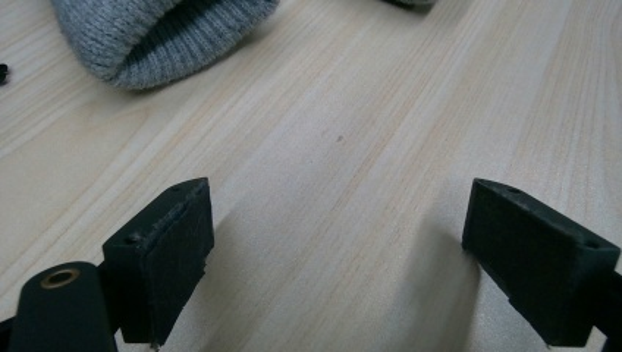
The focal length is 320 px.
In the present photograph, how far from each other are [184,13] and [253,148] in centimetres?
6.1

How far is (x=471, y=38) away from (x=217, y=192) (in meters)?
0.14

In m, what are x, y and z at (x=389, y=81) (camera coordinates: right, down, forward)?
(0.034, -0.041, 0.137)

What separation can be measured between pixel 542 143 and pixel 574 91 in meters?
0.04

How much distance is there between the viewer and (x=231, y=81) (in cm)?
13.6

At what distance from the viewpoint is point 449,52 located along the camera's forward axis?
0.14m

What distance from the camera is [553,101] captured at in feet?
0.43

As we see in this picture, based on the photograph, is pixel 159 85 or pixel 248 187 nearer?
pixel 248 187

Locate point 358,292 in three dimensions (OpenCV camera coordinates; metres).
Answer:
(0.015, 0.036, 0.097)

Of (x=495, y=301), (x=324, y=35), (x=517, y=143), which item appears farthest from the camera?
(x=324, y=35)

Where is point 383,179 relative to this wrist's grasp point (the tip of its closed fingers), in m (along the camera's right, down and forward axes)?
(0.017, -0.006, 0.001)

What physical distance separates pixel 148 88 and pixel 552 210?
0.474 feet

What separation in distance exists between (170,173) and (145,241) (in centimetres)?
6.0

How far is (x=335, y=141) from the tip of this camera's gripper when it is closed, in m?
0.02

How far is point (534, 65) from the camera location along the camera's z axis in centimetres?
14.2

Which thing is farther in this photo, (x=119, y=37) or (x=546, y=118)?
(x=546, y=118)

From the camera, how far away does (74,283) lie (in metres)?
0.06

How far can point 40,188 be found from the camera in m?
0.11

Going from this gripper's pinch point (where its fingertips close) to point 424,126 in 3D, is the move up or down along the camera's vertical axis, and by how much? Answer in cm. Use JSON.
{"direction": "up", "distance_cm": 2.7}

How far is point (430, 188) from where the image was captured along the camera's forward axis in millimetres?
114

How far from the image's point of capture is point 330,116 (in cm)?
12.8

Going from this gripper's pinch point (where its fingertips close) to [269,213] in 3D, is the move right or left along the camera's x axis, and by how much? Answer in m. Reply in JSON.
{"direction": "left", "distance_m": 0.024}

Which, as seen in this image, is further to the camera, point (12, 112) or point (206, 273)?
point (12, 112)

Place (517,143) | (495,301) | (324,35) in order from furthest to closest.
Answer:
(324,35), (517,143), (495,301)

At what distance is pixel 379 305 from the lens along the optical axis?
9.6cm

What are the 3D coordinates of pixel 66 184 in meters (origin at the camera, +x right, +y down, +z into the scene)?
(-0.088, 0.003, 0.113)

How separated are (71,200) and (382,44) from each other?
0.462ft
